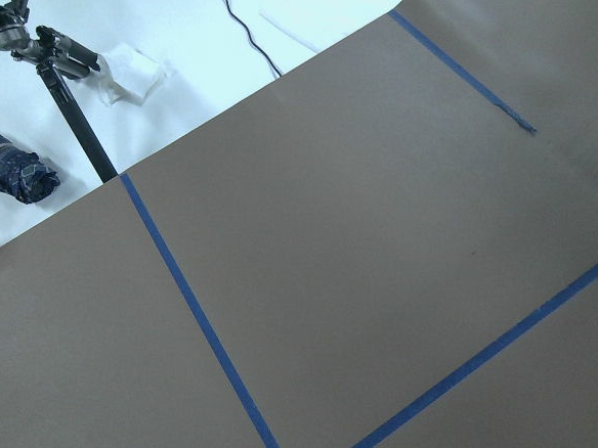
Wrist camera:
The surface at (57, 354) or the surface at (428, 402): which one is farther away from the camera? Answer in a sentence.
Answer: In this photo, of the surface at (57, 354) and the surface at (428, 402), the more distant one is the surface at (57, 354).
How far into the scene is the surface at (526, 198), counting from the camera? A rough figure will do. Answer in a sentence.
Answer: The surface at (526, 198) is at a depth of 48 cm.
Which sits further from the lens, the surface at (217, 393) or the surface at (444, 87)? Answer in a sentence.
Answer: Depth comparison of the surface at (444, 87) and the surface at (217, 393): the farther is the surface at (444, 87).
Tell me the distance between the camera and the surface at (132, 298). A rough figure will do. Answer in a sentence.
Answer: The distance from the camera to the surface at (132, 298) comes out to 50 cm.
